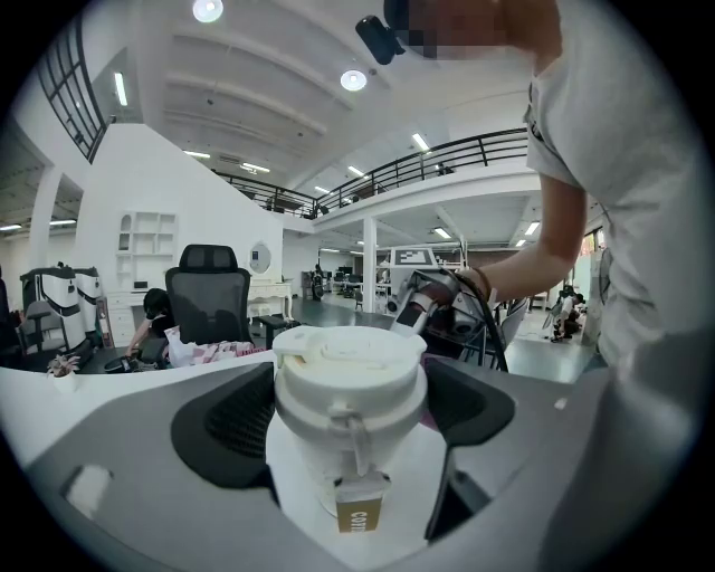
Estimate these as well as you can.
1. Between the surface at (432,372) and the surface at (227,332), how much farther out is the latter (mm)? Leave out the unit.
805
2. Tell me the distance between the surface at (245,275) and the surface at (197,261). Answer in mm. Leave out the unit.
319
3. Roughly how much farther back than the surface at (197,261) is the surface at (258,196) (mm)? Leave out the unit.
3675
4. Could you estimate how far the surface at (411,145) is from the camera (mm)? Leave out the unit.
4734
5. distance camera the surface at (245,275)
Answer in mm. Leave out the unit.
1021
